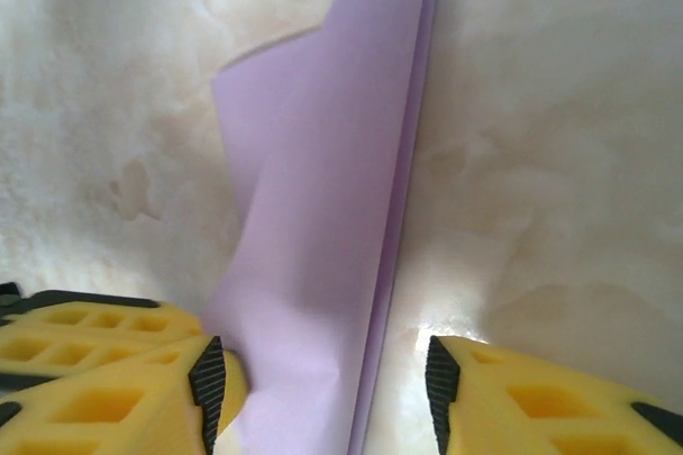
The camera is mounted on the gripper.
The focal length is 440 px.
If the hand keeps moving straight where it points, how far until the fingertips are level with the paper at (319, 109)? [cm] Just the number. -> 4.0
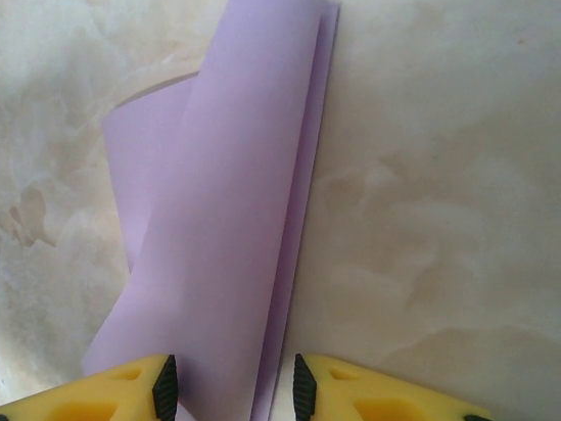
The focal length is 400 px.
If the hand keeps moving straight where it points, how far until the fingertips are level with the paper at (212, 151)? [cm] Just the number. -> 1.2
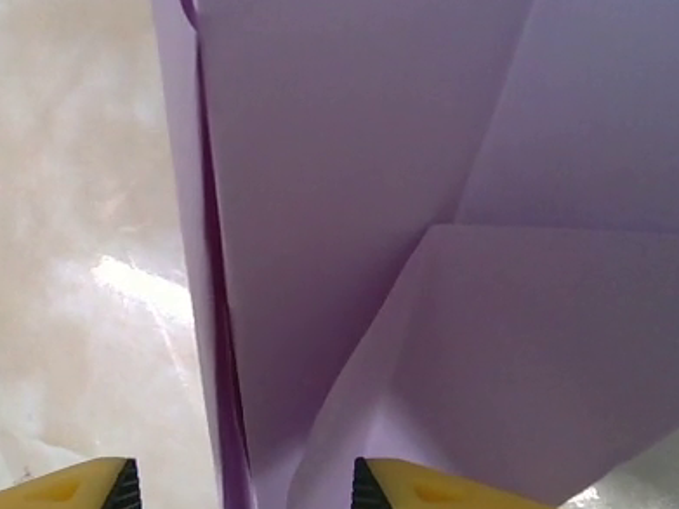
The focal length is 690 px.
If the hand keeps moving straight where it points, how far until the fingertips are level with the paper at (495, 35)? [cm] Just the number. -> 3.4
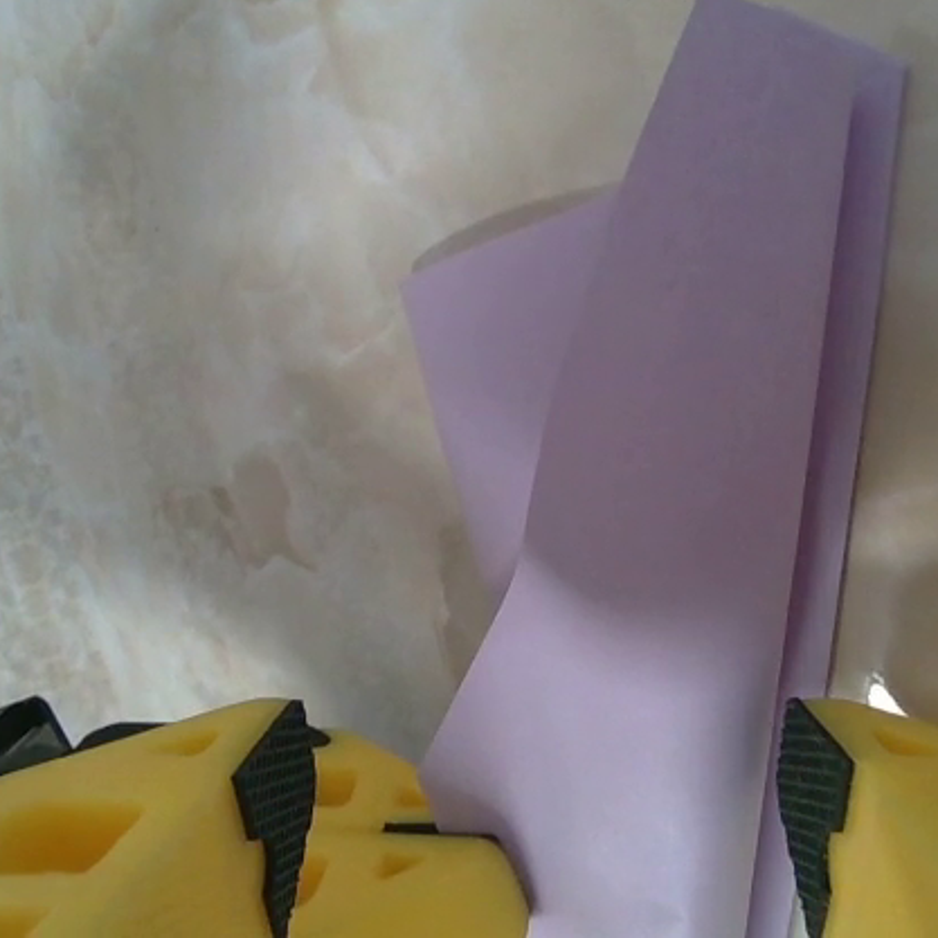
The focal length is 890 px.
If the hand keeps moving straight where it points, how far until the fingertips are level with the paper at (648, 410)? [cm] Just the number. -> 2.6
